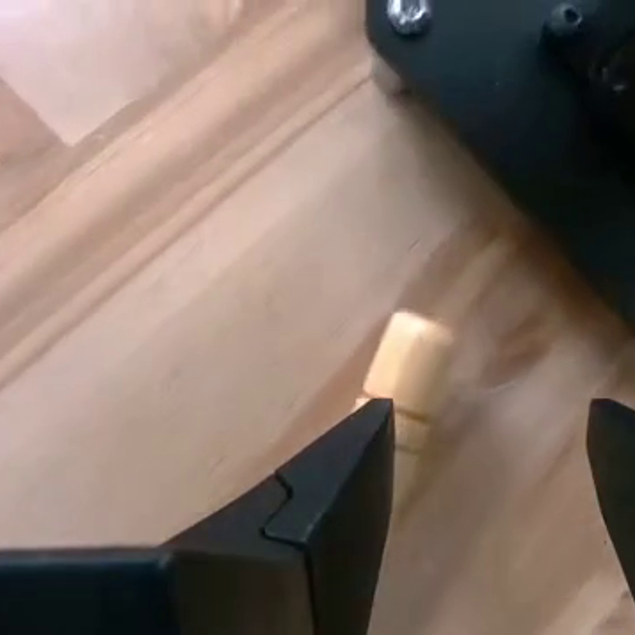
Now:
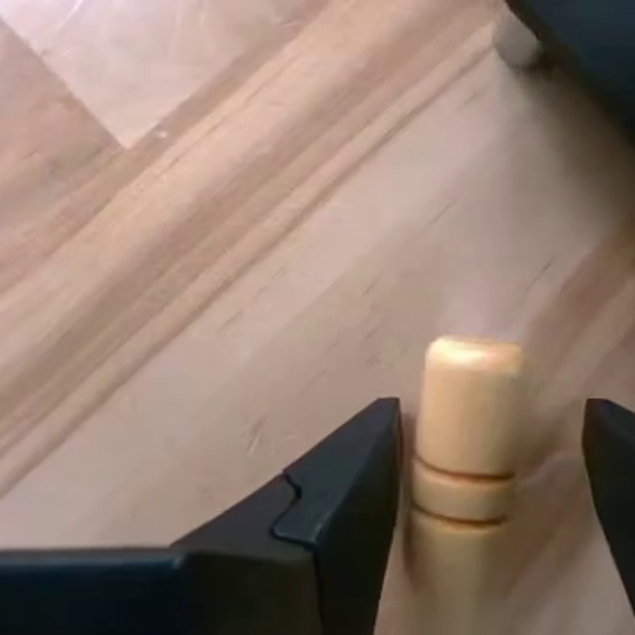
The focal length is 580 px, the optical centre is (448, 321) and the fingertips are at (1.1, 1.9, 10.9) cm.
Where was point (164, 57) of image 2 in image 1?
[101, 74]
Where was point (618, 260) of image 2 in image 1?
[470, 240]
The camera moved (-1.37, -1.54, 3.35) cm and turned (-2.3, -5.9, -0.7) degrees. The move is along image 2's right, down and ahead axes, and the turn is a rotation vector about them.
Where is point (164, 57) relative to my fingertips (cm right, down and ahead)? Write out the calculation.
Same point in image 1: (101, 74)
Lens distortion: small
Corrected for the turn = (101, 74) rotated by (2.3, 5.9, 0.7) degrees = (175, 56)
Parallax in x = 175 - 164 = 11 px
Pixels from centre = 175 - 448 = -273 px
Depth = (focal length * move right - pixels from centre * move ahead) / parallax = (580 * (-1.37) - (-273) * 3.35) / 11 = (-794.6 - (-914.55)) / 11 = 119.95 / 11 = 10.9 cm
Right of the camera = (x - centre x) * depth / focal length = (164 - 448) * 10.9 / 580 = -5.3 cm
Down from the camera = (y - centre y) * depth / focal length = (57 - 321) * 10.9 / 580 = -5.0 cm
From the fingertips = (right, down, depth) - fingertips = (-5.3, -5.0, 10.9) - (1.1, 1.9, 10.9) = (-6.4, -6.9, 0.0) cm
Is that point where the fingertips would close? no
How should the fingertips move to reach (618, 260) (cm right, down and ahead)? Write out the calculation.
Same point in image 1: (470, 240)
Lens distortion: small
Corrected for the turn = (470, 240) rotated by (2.3, 5.9, 0.7) degrees = (532, 216)
Parallax in x = 532 - 618 = -86 px
Pixels from centre = 532 - 448 = 84 px
Depth = (focal length * move right - pixels from centre * move ahead) / parallax = (580 * (-1.37) - 84 * 3.35) / (-86) = (-794.6 - 281.4) / (-86) = -1076 / (-86) = 12.5 cm
Right of the camera = (x - centre x) * depth / focal length = (618 - 448) * 12.5 / 580 = 3.7 cm
Down from the camera = (y - centre y) * depth / focal length = (260 - 321) * 12.5 / 580 = -1.3 cm
From the fingertips = (right, down, depth) - fingertips = (3.7, -1.3, 12.5) - (1.1, 1.9, 10.9) = (2.6, -3.2, 1.6) cm
Is that point where the fingertips would close? no
